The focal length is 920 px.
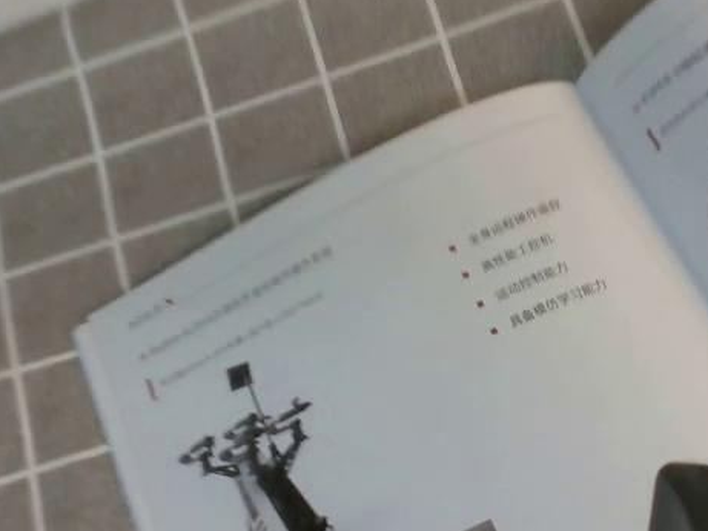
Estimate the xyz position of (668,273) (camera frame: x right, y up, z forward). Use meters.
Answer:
(0.107, -0.003, 0.316)

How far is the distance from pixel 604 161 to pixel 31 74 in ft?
0.80

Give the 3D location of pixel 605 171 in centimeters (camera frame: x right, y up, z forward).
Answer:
(9.1, 3.4, 33.7)

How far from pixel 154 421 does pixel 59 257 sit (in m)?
0.08

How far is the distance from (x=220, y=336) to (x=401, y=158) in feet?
0.31

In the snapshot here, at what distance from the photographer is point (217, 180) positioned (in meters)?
0.37

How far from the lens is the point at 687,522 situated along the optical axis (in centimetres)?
9.5

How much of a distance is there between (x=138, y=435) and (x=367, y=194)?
123 millimetres

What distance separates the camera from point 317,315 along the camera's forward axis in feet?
1.10

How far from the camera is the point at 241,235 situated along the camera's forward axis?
35.6cm

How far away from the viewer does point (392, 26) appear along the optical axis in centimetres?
38.2

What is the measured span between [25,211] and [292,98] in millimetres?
120

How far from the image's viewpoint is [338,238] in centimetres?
34.3

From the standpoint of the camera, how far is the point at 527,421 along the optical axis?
0.31 metres

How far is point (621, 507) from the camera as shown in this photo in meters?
0.29

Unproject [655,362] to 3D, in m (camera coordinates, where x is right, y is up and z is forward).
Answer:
(0.098, -0.032, 0.304)

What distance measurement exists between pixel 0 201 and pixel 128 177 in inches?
2.20

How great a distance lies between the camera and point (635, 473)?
294mm
